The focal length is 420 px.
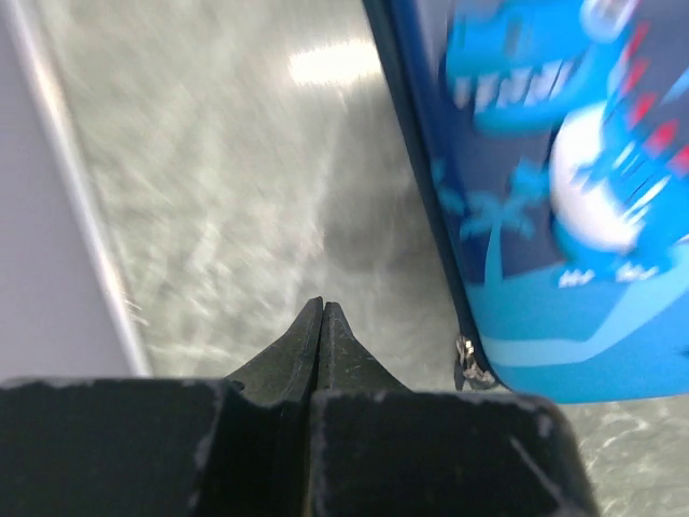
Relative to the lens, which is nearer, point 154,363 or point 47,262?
point 47,262

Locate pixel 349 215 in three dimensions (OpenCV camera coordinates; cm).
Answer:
(0.3, -2.1, 19.5)

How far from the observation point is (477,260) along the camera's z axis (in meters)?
0.159

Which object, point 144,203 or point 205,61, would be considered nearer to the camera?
point 205,61

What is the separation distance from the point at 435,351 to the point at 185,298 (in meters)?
0.132

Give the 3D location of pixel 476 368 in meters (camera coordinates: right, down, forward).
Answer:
(0.062, 0.050, 0.197)

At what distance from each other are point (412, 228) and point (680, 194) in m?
0.098

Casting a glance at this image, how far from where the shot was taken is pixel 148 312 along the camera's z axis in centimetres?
22.5

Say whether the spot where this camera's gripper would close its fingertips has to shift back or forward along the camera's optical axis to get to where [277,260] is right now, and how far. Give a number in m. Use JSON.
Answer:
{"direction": "forward", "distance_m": 0.057}

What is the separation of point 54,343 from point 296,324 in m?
0.157

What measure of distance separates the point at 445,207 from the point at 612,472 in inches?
7.43

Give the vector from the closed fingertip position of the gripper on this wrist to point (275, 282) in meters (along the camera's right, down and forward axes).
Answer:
(-0.028, -0.007, 0.062)

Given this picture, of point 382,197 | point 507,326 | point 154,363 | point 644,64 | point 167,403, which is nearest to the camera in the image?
point 167,403

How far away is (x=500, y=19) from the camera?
12.4cm

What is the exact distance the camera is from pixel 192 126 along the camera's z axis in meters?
0.188

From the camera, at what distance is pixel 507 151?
0.137m

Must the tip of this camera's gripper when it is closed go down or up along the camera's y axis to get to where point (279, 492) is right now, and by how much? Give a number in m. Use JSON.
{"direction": "down", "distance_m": 0.017}

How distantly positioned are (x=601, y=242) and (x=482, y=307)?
4.8cm

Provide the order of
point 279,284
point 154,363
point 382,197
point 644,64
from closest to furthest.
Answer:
point 644,64
point 382,197
point 279,284
point 154,363

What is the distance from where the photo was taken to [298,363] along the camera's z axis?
0.089 metres

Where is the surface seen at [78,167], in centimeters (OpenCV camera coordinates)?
(-12.8, -4.5, 20.2)

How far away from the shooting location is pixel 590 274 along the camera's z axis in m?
0.145

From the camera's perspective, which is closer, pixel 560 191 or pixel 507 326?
pixel 560 191

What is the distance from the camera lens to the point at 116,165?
0.198 meters

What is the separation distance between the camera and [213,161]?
192 millimetres

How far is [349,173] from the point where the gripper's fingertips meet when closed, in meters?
0.069

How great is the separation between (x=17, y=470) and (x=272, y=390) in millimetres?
45
